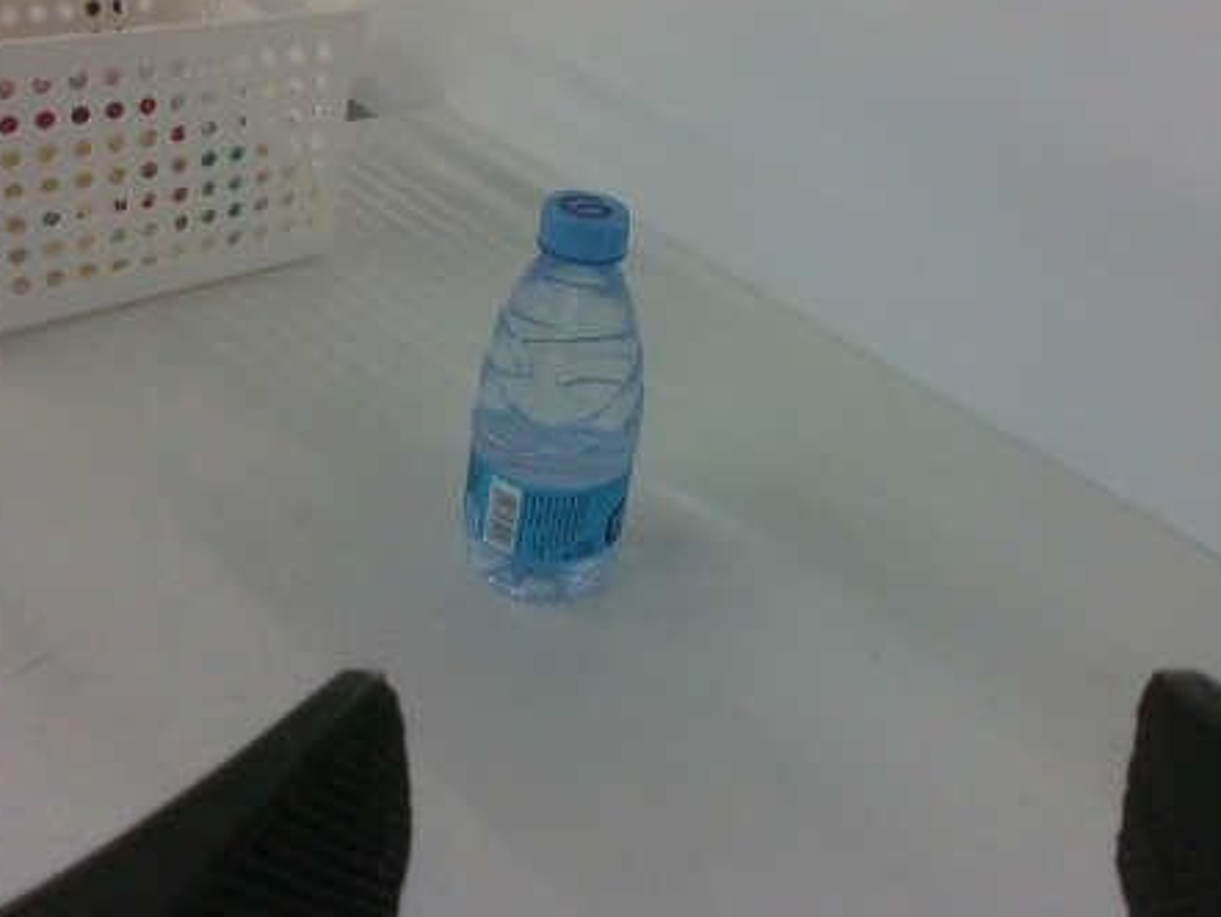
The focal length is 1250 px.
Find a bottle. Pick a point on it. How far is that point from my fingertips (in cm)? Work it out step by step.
Where the fingertips would meet: at (768, 763), depth ≈ 11.9 cm
Bottle: at (559, 379), depth ≈ 44.2 cm
Ahead = object depth - fingertip depth = 44.2 - 11.9 = 32.3 cm
Right of the fingertips ≈ -5.4 cm
Down from the fingertips ≈ -4.9 cm
Total distance = √(ahead² + right² + down²) = √(32.3² + (-5.4)² + (-4.9)²) = 33.1 cm
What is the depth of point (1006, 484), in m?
0.648
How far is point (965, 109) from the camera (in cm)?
64.1
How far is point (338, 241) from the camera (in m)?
0.727
